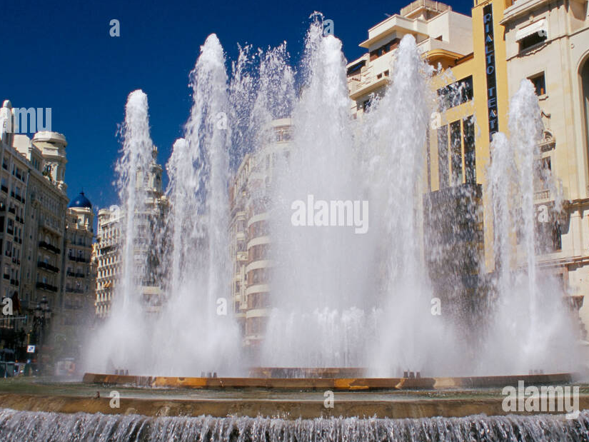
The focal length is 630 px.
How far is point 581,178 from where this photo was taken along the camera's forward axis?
133 feet

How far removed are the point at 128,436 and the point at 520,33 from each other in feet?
148

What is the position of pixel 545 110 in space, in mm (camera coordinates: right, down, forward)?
(17542, -7722, 43446)

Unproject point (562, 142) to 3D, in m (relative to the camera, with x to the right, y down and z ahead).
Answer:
(18.07, -5.29, 41.75)

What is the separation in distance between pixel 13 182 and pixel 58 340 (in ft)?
59.3

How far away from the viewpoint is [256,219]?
206 ft

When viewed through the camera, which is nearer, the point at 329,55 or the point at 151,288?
the point at 329,55

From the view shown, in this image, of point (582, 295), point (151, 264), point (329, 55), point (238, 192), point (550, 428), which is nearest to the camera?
point (550, 428)

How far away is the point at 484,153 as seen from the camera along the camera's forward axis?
166ft

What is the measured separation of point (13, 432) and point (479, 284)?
42595 millimetres

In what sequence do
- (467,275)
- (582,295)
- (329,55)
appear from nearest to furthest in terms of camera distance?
(329,55), (582,295), (467,275)

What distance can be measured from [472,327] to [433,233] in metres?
12.9

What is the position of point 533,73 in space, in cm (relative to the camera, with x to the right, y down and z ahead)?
(1716, -1054, 4481)

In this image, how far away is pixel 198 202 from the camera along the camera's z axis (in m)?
29.2

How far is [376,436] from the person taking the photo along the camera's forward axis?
8449 millimetres

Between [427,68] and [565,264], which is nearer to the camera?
[427,68]

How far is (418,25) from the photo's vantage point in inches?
2605

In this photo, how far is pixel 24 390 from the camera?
12.7 m

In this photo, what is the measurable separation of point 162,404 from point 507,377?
23.7ft

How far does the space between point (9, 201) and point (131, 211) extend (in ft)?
138

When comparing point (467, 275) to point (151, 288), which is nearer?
point (467, 275)

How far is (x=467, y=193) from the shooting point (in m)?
53.1

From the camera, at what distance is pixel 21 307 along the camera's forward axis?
6708cm
